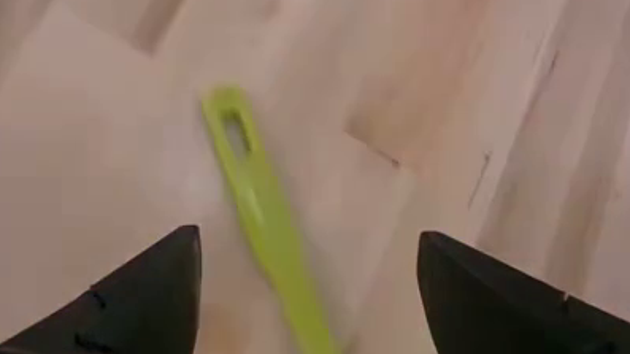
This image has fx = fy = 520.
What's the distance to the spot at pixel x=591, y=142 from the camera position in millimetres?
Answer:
Approximately 306 mm
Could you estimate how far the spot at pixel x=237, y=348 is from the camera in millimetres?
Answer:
Approximately 227 mm
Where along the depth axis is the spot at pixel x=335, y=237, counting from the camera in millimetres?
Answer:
Approximately 240 mm
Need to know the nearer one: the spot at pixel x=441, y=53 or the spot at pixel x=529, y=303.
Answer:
The spot at pixel x=529, y=303
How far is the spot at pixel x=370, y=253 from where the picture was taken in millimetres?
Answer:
Approximately 247 mm
